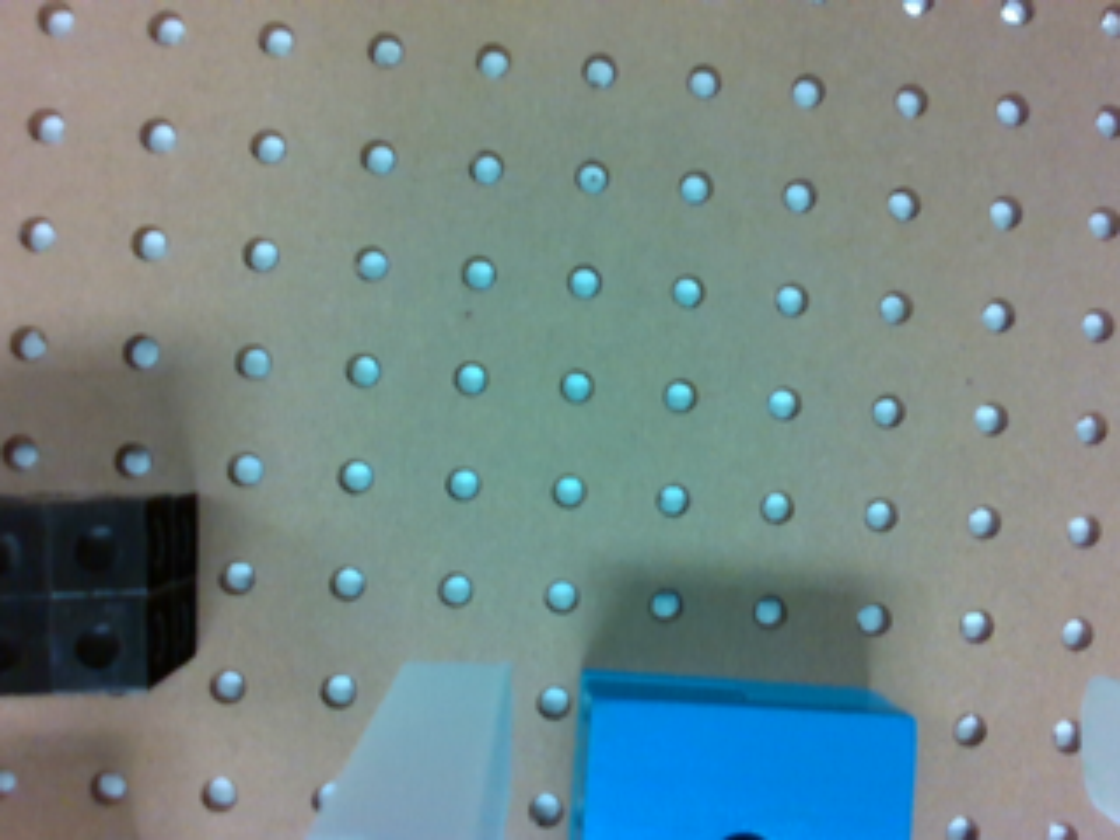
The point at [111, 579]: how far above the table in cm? It's 3.8 centimeters up.
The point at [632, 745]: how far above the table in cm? It's 3.0 centimeters up.
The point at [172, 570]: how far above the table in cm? Its height is 2.0 centimeters.
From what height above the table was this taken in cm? The camera is at 25.7 centimeters.
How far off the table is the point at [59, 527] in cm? Its height is 3.8 centimeters.
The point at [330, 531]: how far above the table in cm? Its height is 0.0 centimeters.
